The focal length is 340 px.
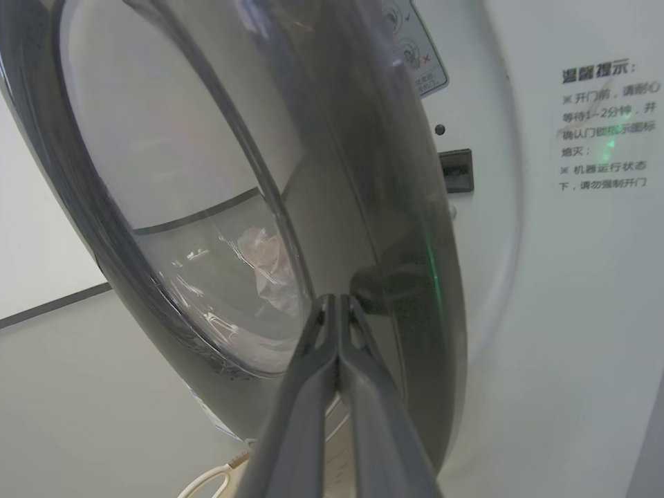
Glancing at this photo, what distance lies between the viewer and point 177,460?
0.585 meters

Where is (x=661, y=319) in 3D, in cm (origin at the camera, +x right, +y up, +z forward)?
(12.3, -2.6, 12.3)

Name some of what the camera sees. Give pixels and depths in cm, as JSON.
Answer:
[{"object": "white washing machine", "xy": [575, 290], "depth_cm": 13.5}]

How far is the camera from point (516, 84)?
0.113 m

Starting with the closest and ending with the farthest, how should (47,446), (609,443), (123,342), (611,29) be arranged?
(611,29) → (609,443) → (47,446) → (123,342)

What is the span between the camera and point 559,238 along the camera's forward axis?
12.9cm

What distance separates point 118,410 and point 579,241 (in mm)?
909

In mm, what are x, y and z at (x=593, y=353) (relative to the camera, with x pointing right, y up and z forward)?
(112, -45, 143)

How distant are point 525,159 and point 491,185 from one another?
0.071 feet

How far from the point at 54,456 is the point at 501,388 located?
882mm

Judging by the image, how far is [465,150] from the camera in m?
0.145

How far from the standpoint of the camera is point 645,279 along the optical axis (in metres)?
0.120

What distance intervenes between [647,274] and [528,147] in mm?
63

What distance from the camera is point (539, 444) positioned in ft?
0.593

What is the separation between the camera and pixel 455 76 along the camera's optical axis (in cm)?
13.2

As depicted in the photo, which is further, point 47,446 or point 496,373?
point 47,446

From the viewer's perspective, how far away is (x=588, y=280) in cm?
13.0

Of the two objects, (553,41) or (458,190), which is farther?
(458,190)
